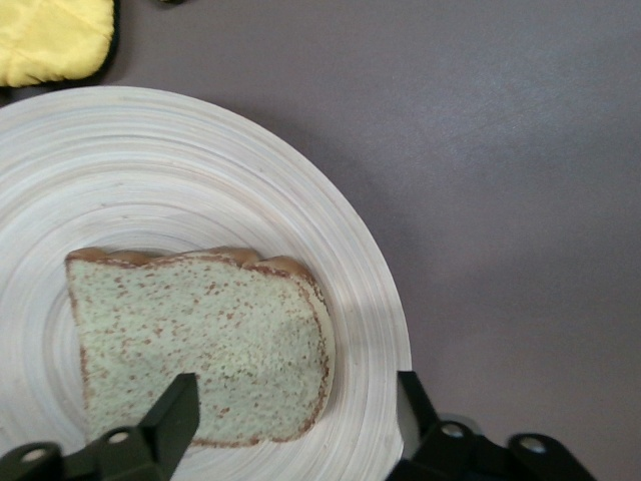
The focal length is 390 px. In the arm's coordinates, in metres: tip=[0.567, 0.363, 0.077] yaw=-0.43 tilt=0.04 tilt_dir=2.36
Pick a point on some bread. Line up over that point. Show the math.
Bread: at (236, 320)
Where the gripper would land: (304, 349)
Error right in the image ≈ -0.034 m
Error up in the image ≈ 0.015 m
Image right, in the arm's axes = (cos(yaw), sin(yaw)) = (cos(-0.43), sin(-0.43)) = (0.909, -0.417)
Image up, in the arm's axes = (-sin(yaw), cos(yaw)) = (0.417, 0.909)
Move = error right * image right + error up * image up = -0.034 * (0.909, -0.417) + 0.015 * (0.417, 0.909) = (-0.025, 0.028) m
Target = tip + move = (0.567, 0.363) + (-0.025, 0.028) = (0.542, 0.391) m
Distance to move = sqrt((-0.025)^2 + 0.028^2) = 0.038 m
Lined up before the move (within 0.02 m)? 0.038 >= 0.02, so no
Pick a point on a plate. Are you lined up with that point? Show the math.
Plate: at (112, 167)
Where the gripper would land: (304, 349)
Error right in the image ≈ -0.100 m
Error up in the image ≈ 0.096 m
Image right, in the arm's axes = (cos(yaw), sin(yaw)) = (cos(-0.43), sin(-0.43)) = (0.909, -0.417)
Image up, in the arm's axes = (-sin(yaw), cos(yaw)) = (0.417, 0.909)
Move = error right * image right + error up * image up = -0.100 * (0.909, -0.417) + 0.096 * (0.417, 0.909) = (-0.051, 0.129) m
Target = tip + move = (0.567, 0.363) + (-0.051, 0.129) = (0.516, 0.492) m
Distance to move = sqrt((-0.051)^2 + 0.129^2) = 0.139 m
Lined up (within 0.02 m)? 0.139 >= 0.02, so no
